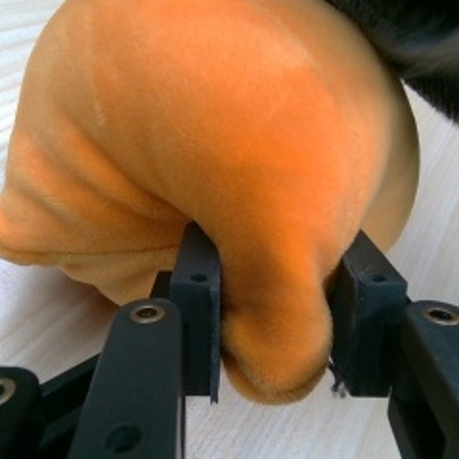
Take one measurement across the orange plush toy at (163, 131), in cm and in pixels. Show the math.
True size ≈ 7.5 cm
Edge pixels: (32, 60), (354, 236)
Size in the image = sqrt((354 - 32)^2 + (236 - 60)^2) = 367 px
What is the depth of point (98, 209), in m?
0.091
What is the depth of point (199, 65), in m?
0.070
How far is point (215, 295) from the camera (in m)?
0.075
